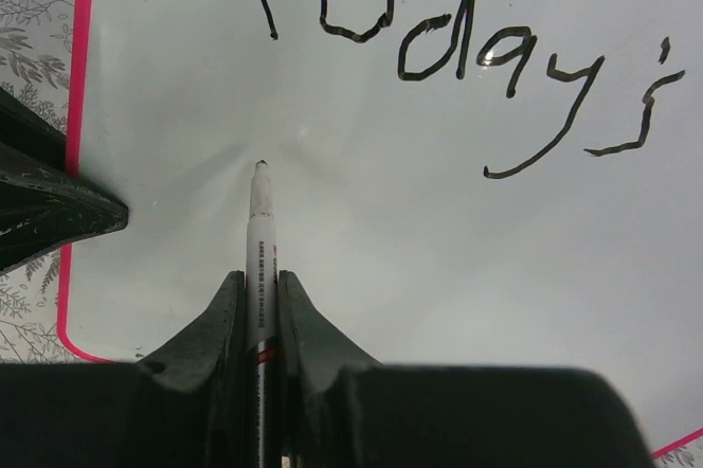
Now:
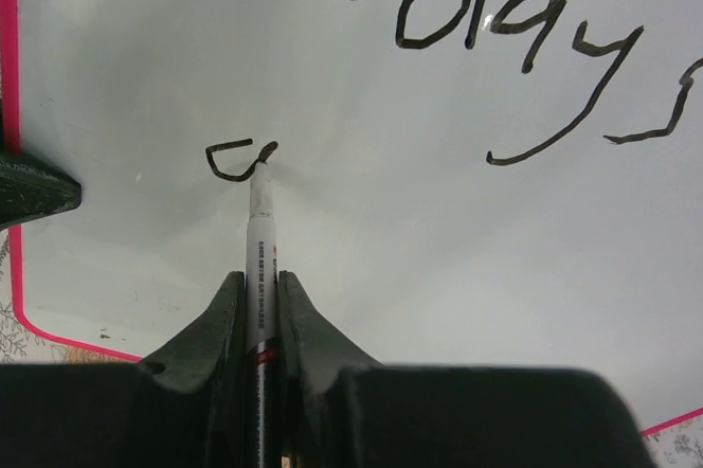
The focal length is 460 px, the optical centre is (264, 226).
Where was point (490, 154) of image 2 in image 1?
[486, 168]
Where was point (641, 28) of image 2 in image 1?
[602, 57]
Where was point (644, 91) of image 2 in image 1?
[613, 110]
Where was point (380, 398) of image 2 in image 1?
on the gripper
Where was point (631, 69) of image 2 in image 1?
[599, 91]
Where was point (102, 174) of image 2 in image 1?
[146, 197]
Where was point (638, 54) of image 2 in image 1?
[603, 79]
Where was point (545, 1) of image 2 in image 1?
[520, 38]
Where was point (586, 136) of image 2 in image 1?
[568, 150]
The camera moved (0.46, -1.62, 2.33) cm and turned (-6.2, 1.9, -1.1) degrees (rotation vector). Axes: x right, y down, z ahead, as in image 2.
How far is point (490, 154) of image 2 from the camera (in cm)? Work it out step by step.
Same point in image 1: (486, 168)
Lens distortion: small
With the camera's turn undone = (486, 168) rotated by (6.2, -1.9, 1.1) degrees = (473, 122)
Parallax in y = 122 - 154 = -32 px
Pixels from centre = 122 - 226 = -104 px
Depth = (focal length * move down - pixels from centre * move ahead) / parallax = (460 * (-1.62) - (-104) * 2.33) / (-32) = (-745.2 - (-242.32)) / (-32) = -502.88 / (-32) = 15.7 cm
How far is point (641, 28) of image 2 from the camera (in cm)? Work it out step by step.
Same point in image 1: (602, 57)
Lens distortion: small
With the camera's turn undone = (602, 57) rotated by (6.2, -1.9, 1.1) degrees = (598, 10)
Parallax in x = 598 - 641 = -43 px
Pixels from centre = 598 - 264 = 334 px
Depth = (focal length * move right - pixels from centre * move ahead) / parallax = (460 * 0.46 - 334 * 2.33) / (-43) = (211.6 - 778.22) / (-43) = -566.62 / (-43) = 13.2 cm
